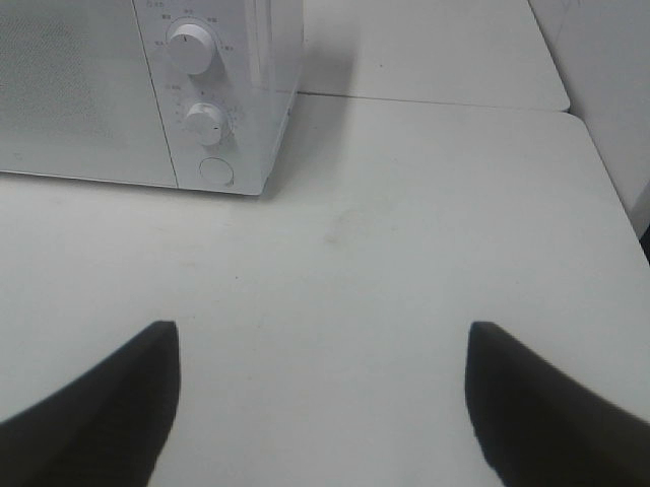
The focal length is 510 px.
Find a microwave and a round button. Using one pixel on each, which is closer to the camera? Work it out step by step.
Microwave: at (170, 93), depth ≈ 46.6 cm
Round button: at (190, 45), depth ≈ 41.4 cm
Depths: 41.4 < 46.6
Closer: round button
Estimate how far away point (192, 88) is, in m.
0.459
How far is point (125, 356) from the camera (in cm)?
9.7
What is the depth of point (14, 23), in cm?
43.4
